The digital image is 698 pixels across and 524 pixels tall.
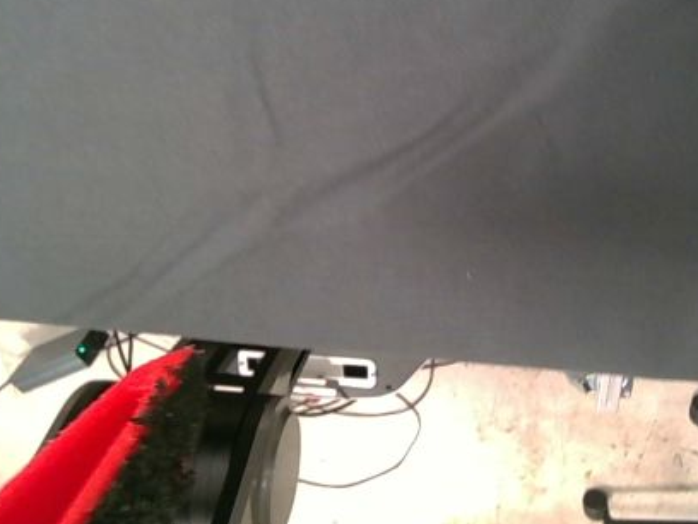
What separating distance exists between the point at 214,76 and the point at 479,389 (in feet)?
4.752

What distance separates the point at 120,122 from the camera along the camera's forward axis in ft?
0.644

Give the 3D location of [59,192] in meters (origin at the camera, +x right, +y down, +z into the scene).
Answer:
(-0.090, -0.022, 0.214)

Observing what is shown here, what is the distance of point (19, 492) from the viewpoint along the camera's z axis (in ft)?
0.235

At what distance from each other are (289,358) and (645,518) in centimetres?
144.2

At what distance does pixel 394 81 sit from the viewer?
175 mm

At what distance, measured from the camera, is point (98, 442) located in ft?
0.257

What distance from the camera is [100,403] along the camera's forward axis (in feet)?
0.278

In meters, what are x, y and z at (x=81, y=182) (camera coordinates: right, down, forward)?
(-0.082, -0.025, 0.211)

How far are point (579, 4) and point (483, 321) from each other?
0.344ft

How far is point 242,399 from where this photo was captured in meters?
0.565

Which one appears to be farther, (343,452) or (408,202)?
(343,452)

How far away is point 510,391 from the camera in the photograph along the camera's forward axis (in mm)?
1532

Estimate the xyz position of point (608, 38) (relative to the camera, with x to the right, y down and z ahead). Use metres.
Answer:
(0.066, -0.057, 0.158)

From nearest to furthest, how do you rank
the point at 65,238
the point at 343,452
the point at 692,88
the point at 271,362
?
the point at 692,88, the point at 65,238, the point at 271,362, the point at 343,452

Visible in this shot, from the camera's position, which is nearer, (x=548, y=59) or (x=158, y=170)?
(x=548, y=59)

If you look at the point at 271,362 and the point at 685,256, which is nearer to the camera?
the point at 685,256

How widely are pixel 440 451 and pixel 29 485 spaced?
5.616ft

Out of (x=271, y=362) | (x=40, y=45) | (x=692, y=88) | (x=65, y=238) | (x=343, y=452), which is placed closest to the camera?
(x=692, y=88)

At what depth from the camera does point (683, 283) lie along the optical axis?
0.196m

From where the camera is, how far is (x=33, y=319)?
24.9 cm

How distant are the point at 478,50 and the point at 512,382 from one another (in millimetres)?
1432

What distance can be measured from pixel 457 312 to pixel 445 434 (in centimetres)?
151.3
